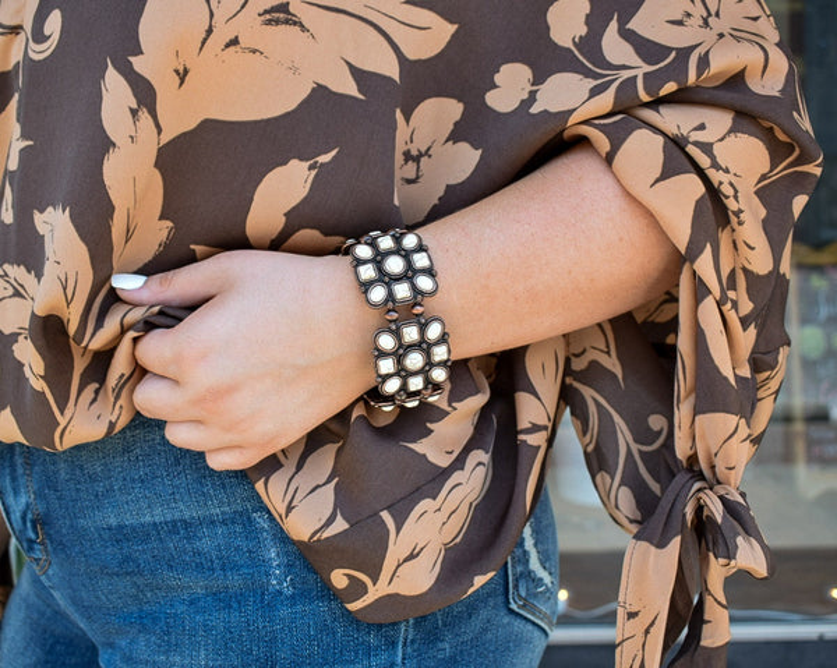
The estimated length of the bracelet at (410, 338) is 66mm.
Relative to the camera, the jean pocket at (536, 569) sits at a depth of 580mm.
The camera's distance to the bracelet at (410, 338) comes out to 505mm.
